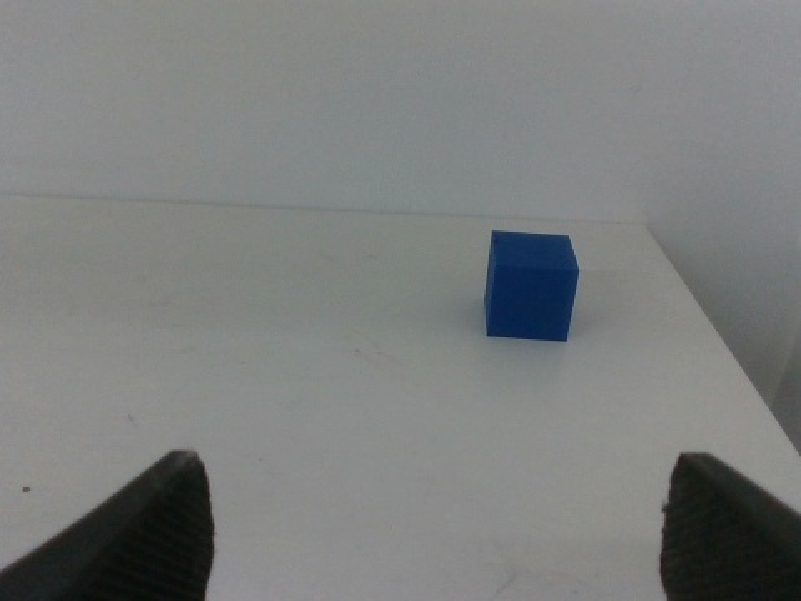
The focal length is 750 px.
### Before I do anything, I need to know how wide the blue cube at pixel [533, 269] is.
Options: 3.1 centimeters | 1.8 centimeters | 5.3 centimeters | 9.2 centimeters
5.3 centimeters

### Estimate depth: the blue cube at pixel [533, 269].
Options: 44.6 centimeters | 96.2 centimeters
44.6 centimeters

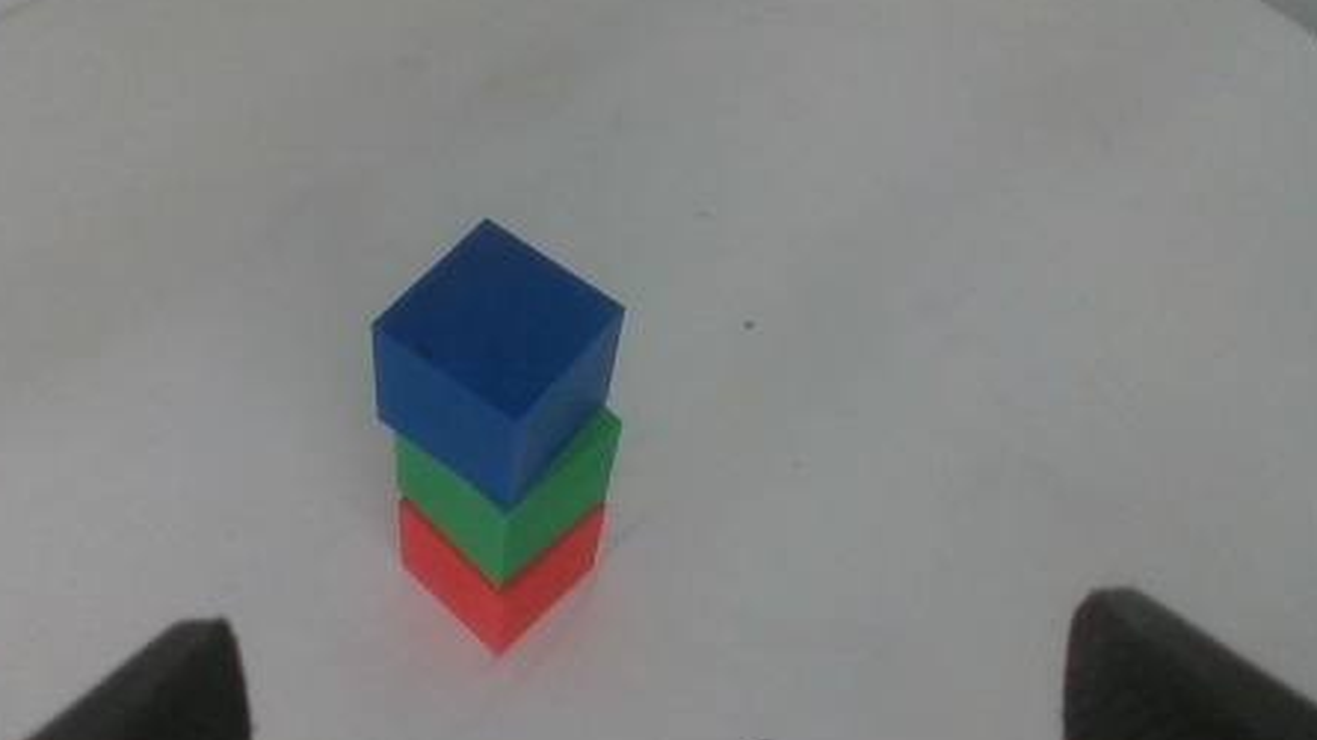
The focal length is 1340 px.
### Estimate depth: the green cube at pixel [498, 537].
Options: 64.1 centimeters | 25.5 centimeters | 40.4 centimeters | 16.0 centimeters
40.4 centimeters

